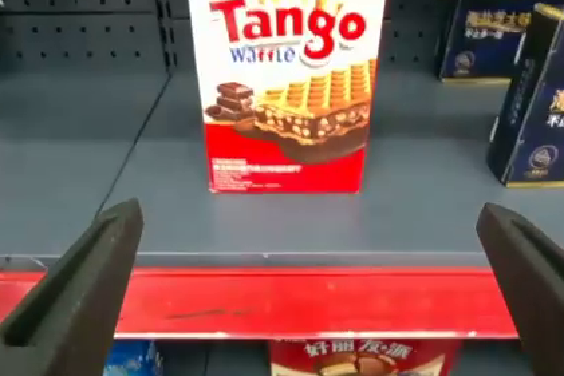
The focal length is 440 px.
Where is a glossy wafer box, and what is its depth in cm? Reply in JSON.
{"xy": [287, 87], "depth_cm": 23.7}
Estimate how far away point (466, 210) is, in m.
0.265
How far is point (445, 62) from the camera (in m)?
0.419
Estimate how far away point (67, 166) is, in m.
0.309
